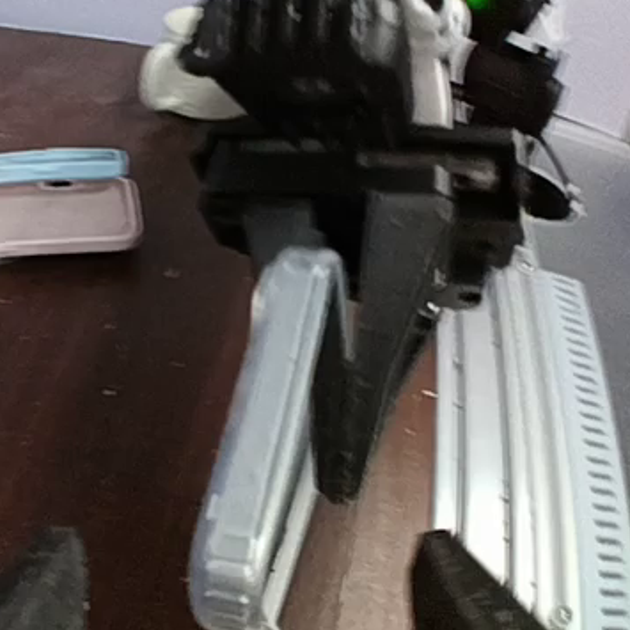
(1) Give the horizontal offset in the image from the fingertips to the pink phone. Tell me briefly.
Solution: 13.2 cm to the left.
(2) Give the along-axis distance from the fingertip plane to the light blue case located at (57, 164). Tell me briefly.
Solution: About 36.0 cm along the axis.
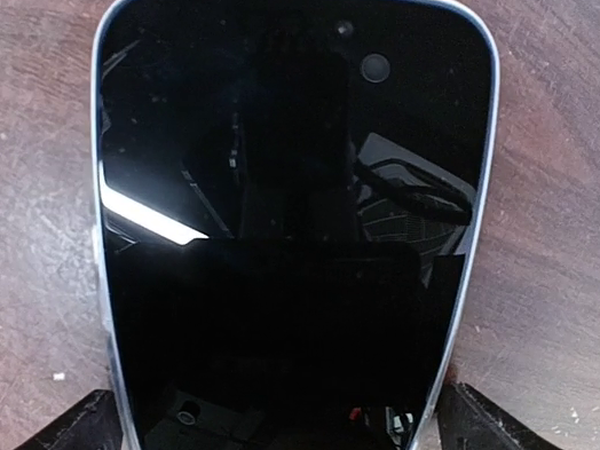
(3) Give the along-axis distance from the fingertip plane to the phone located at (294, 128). Tell me briefly.
Solution: About 1.5 cm along the axis.
